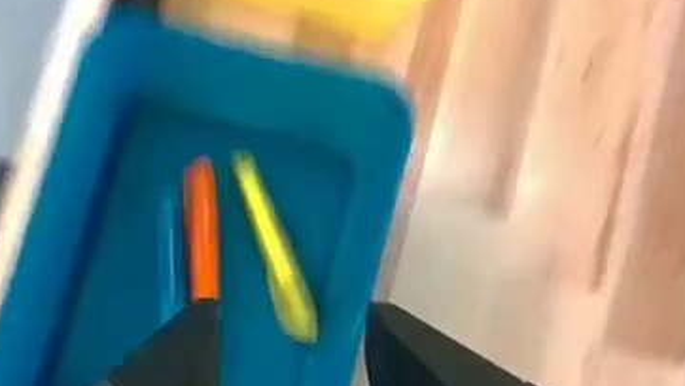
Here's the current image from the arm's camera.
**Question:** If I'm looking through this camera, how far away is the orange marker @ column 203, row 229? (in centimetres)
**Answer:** Somewhere near 27.4 cm.

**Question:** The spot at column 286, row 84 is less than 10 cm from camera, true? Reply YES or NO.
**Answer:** NO

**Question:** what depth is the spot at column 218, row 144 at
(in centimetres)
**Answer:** Somewhere near 28.9 cm.

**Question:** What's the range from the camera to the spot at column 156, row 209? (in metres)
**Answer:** It's about 0.278 m away.

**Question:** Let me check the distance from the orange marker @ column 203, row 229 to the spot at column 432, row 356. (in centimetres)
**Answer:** Roughly 20.4 cm in a straight line.

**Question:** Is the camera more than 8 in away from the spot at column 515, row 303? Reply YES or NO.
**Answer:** YES

